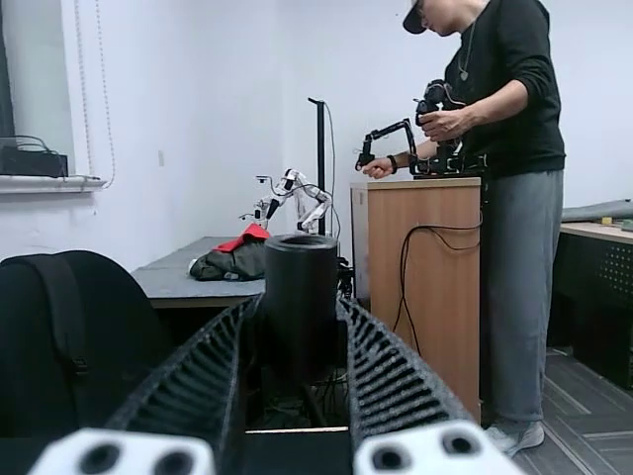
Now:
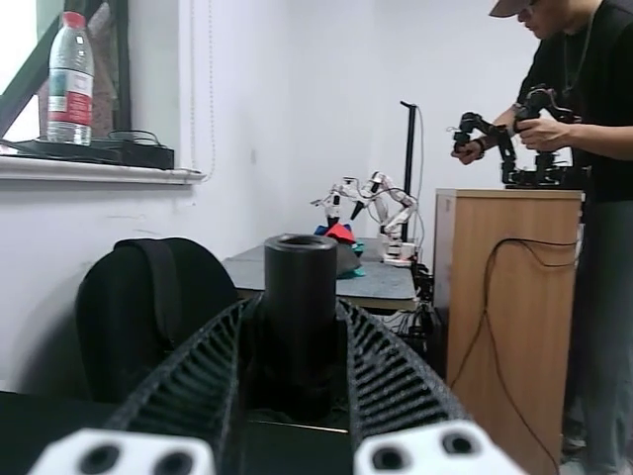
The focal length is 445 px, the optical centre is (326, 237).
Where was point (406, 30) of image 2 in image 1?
[308, 28]
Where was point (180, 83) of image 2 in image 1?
[68, 83]
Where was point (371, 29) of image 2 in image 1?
[274, 26]
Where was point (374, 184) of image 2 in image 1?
[287, 181]
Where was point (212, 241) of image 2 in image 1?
[118, 252]
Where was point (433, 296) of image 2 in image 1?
[355, 287]
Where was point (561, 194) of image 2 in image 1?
[462, 181]
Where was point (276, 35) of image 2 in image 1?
[175, 32]
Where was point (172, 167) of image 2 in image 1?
[66, 174]
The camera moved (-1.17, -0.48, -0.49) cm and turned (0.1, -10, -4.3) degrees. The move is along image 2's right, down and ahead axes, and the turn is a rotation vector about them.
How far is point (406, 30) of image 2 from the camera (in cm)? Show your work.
In image 1: (308, 28)
Lens distortion: small
With the camera's turn undone = (308, 28) rotated by (-0.1, 10, 4.3) degrees = (402, 29)
Disparity in x = 402 − 406 = -4 px, too small to triangulate
Depth by eye ≈ 201.7 cm
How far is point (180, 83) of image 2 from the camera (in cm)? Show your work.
In image 1: (68, 83)
Lens distortion: small
With the camera's turn undone = (68, 83) rotated by (-0.1, 10, 4.3) degrees = (174, 81)
Disparity in x = 174 − 180 = -6 px, too small to triangulate
Depth by eye ≈ 111.5 cm
